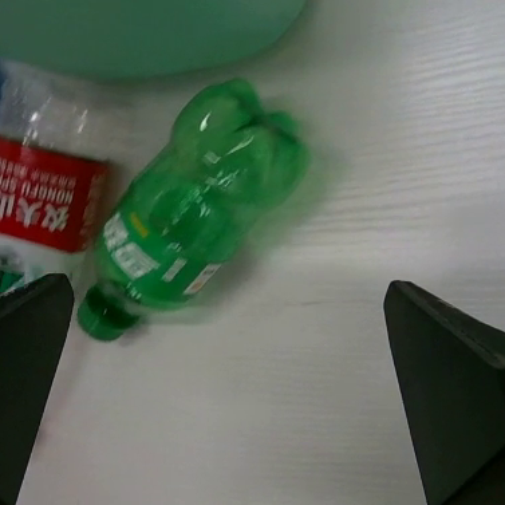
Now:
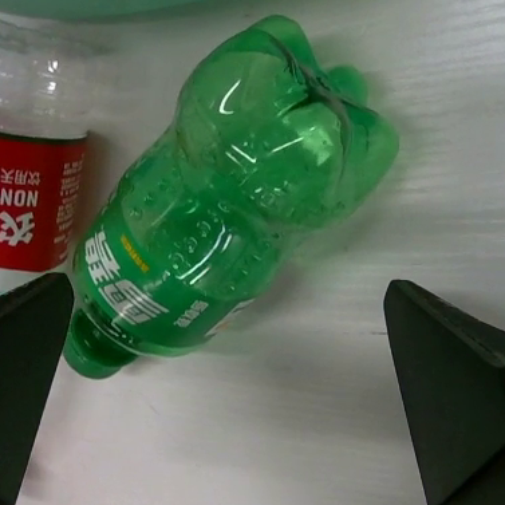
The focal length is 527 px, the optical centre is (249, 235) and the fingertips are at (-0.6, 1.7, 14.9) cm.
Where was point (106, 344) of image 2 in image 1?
[114, 308]
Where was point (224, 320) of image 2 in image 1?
[198, 280]
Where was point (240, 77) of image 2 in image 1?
[211, 109]
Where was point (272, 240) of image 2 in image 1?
[232, 214]
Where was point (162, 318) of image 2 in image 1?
[155, 272]
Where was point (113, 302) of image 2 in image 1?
[122, 261]
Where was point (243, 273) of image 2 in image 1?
[211, 239]
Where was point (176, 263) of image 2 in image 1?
[166, 229]
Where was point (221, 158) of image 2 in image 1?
[198, 157]
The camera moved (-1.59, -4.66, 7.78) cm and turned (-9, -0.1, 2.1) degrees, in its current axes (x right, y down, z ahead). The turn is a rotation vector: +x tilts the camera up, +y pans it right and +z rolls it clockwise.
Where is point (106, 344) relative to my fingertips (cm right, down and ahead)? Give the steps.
Same point in image 1: (114, 308)
Lens distortion: small
Without the rotation = (114, 308) rotated by (9, 0.1, -2.1) degrees = (118, 230)
Parallax in y = 230 - 344 = -114 px
Pixels from centre = 230 - 235 = -5 px
Depth = (focal length · move down - pixels from centre · move ahead) / parallax = (527 · (-4.66) - (-5) · 7.78) / (-114) = (-2455.82 - (-38.9)) / (-114) = -2416.92 / (-114) = 21.2 cm
Right of the camera = (x - centre x) · depth / focal length = (106 - 249) · 21.2 / 527 = -5.8 cm
Down from the camera = (y - centre y) · depth / focal length = (344 - 235) · 21.2 / 527 = 4.4 cm
From the fingertips = (right, down, depth) - fingertips = (-5.8, 4.4, 21.2) - (-0.6, 1.7, 14.9) = (-5.2, 2.7, 6.3) cm
Between the fingers? no
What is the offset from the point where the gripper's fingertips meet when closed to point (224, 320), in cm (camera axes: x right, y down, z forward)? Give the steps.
Same point in image 1: (198, 280)
Lens distortion: small
Without the rotation = (198, 280) rotated by (9, 0.1, -2.1) degrees = (199, 199)
Parallax in y = 199 - 320 = -121 px
Pixels from centre = 199 - 235 = -36 px
Depth = (focal length · move down - pixels from centre · move ahead) / parallax = (527 · (-4.66) - (-36) · 7.78) / (-121) = (-2455.82 - (-280.08)) / (-121) = -2175.74 / (-121) = 18.0 cm
Right of the camera = (x - centre x) · depth / focal length = (224 - 249) · 18.0 / 527 = -0.9 cm
Down from the camera = (y - centre y) · depth / focal length = (320 - 235) · 18.0 / 527 = 2.9 cm
From the fingertips = (right, down, depth) - fingertips = (-0.9, 2.9, 18.0) - (-0.6, 1.7, 14.9) = (-0.3, 1.2, 3.1) cm
Between the fingers? no
